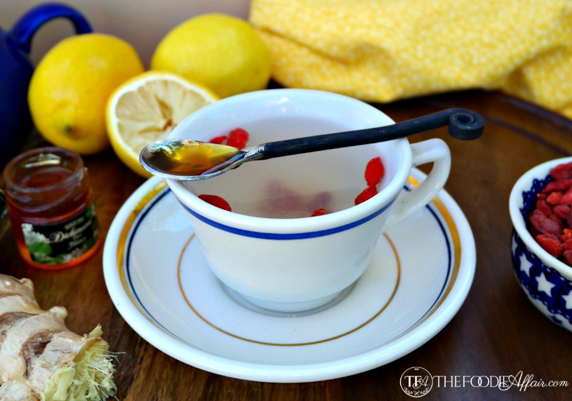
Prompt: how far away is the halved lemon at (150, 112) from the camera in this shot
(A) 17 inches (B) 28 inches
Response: (A)

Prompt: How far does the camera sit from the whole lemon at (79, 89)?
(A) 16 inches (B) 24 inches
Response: (A)

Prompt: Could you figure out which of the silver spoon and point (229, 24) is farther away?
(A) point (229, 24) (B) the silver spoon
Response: (A)

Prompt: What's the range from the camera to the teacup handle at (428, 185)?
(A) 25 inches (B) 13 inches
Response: (B)

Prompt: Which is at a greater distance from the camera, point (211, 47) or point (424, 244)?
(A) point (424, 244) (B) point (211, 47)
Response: (B)

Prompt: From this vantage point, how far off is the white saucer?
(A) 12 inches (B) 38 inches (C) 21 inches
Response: (A)

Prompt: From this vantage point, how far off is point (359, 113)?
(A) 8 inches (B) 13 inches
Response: (B)

